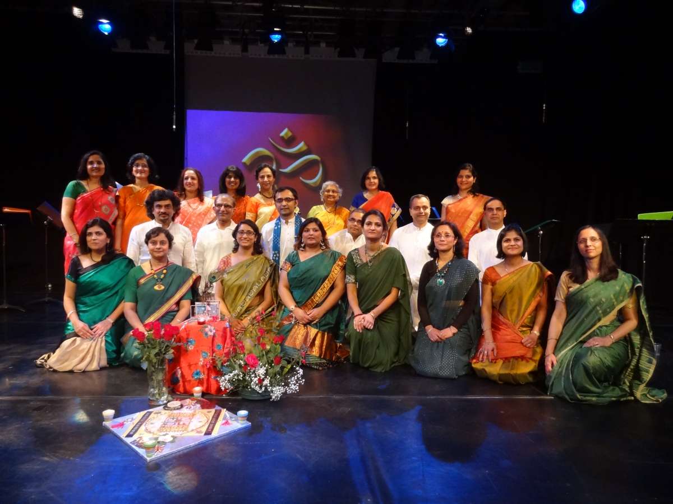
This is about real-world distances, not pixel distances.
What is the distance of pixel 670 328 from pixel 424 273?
301 cm

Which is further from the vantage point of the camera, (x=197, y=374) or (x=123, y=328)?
(x=123, y=328)

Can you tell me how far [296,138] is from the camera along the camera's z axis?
7.00 m

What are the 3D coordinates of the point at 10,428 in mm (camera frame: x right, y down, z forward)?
(-1601, 869, 2539)

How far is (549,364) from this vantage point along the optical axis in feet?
10.3

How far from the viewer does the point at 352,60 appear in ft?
23.2

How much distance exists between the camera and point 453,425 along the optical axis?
2.62 m

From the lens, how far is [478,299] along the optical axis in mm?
3670

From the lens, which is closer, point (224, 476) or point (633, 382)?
point (224, 476)

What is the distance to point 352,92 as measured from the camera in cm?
711

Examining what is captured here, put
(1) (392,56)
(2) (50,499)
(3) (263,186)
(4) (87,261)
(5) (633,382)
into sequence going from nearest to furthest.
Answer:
(2) (50,499), (5) (633,382), (4) (87,261), (3) (263,186), (1) (392,56)

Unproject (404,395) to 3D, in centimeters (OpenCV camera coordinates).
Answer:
(40, 86, 308)

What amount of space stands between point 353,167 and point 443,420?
4.89 meters

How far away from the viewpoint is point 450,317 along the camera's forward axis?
143 inches

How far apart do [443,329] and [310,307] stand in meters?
0.96

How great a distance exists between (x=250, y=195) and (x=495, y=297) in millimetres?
4182

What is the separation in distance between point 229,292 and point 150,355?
1.01 meters

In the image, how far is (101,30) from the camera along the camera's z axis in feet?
20.2

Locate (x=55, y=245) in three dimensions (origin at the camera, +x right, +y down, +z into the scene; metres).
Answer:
(-4.02, -0.09, 7.41)

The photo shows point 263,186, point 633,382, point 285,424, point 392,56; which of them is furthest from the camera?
point 392,56

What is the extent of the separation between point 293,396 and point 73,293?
1.84 meters

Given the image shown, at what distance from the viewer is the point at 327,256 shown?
12.7 feet

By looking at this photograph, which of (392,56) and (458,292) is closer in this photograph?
(458,292)
